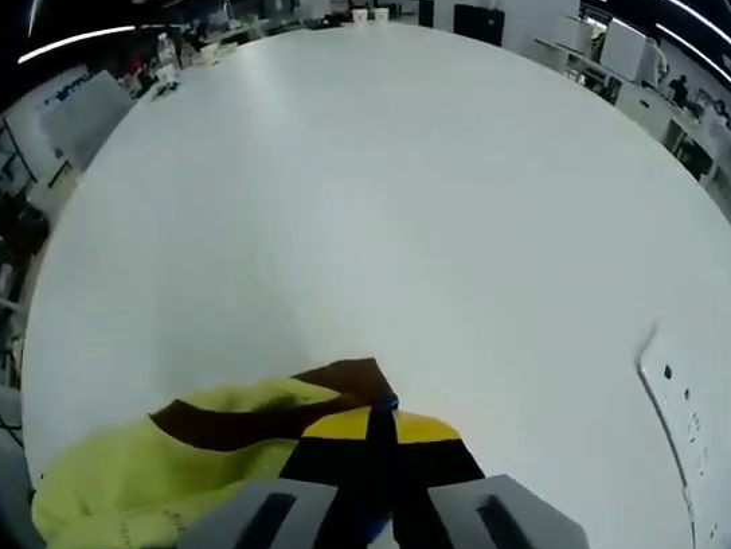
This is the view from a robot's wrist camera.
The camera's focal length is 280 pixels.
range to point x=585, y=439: 9.9 cm.
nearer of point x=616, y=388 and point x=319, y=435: Point x=319, y=435.
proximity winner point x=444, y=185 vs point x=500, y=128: Point x=444, y=185.
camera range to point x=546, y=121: 28.2 cm.
